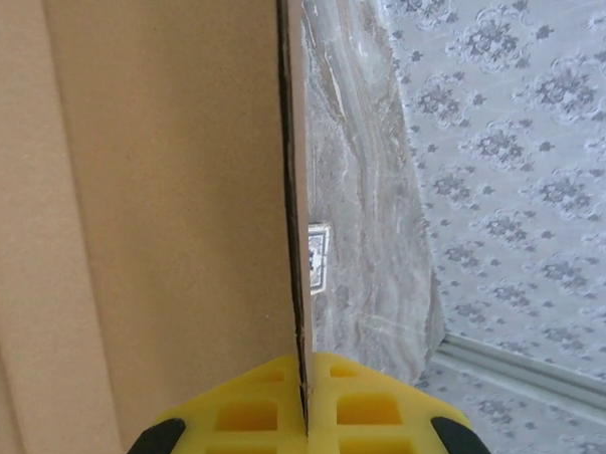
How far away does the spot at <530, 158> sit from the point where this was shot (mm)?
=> 436 mm
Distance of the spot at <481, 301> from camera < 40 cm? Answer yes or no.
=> no
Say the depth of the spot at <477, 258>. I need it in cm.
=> 55.9 cm
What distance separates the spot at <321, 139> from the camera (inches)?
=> 14.7 in
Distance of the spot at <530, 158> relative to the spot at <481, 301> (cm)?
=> 25.4 cm
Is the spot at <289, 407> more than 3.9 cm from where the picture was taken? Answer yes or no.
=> yes
